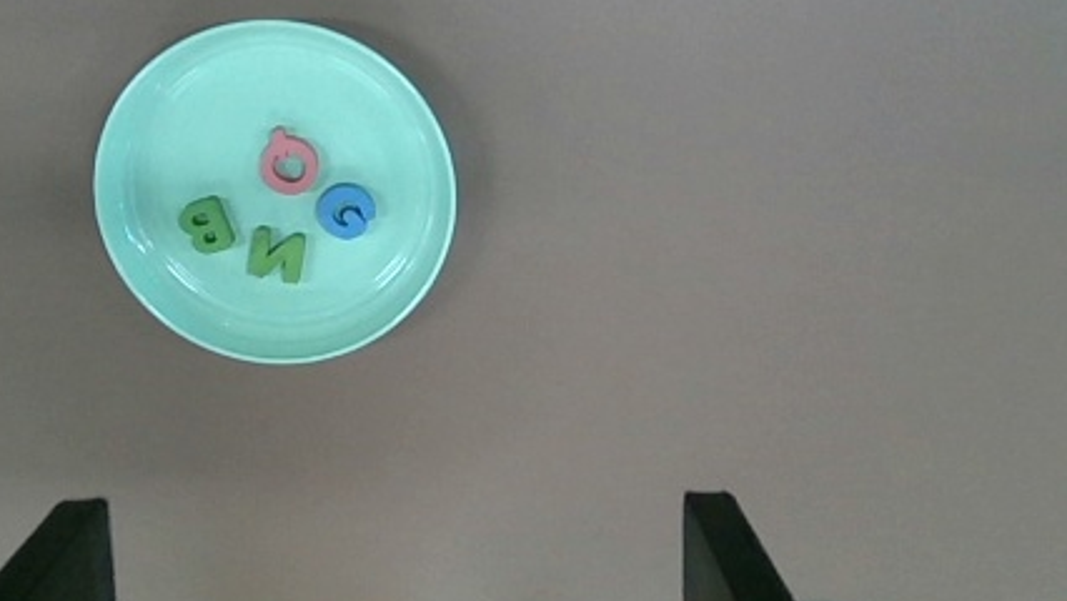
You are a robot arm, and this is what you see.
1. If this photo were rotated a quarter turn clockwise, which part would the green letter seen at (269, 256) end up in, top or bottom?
top
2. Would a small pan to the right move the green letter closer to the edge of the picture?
yes
